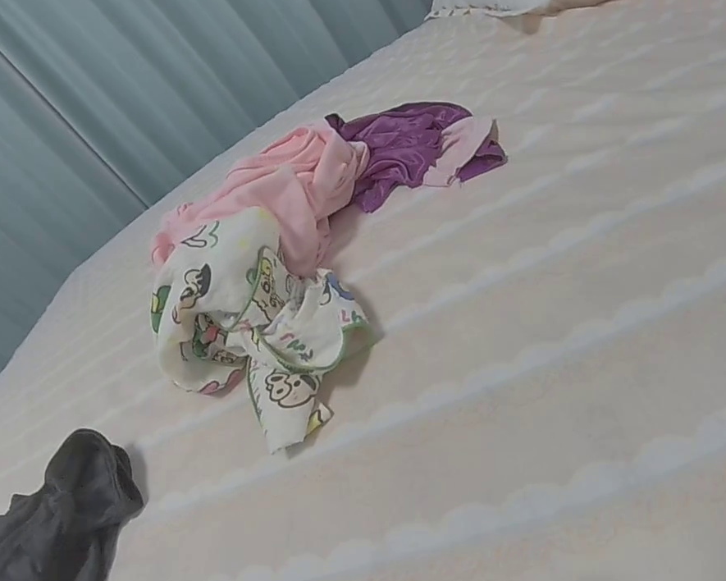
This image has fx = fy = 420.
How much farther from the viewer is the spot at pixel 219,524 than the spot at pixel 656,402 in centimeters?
5.3
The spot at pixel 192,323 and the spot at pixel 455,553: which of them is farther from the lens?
spot at pixel 192,323
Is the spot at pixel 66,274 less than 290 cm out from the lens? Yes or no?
Yes.
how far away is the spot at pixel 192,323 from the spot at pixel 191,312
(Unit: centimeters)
1.1
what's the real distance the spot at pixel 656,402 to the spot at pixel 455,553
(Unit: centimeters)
10.9
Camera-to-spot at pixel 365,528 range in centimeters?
18.3
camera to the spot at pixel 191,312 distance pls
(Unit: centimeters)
28.2
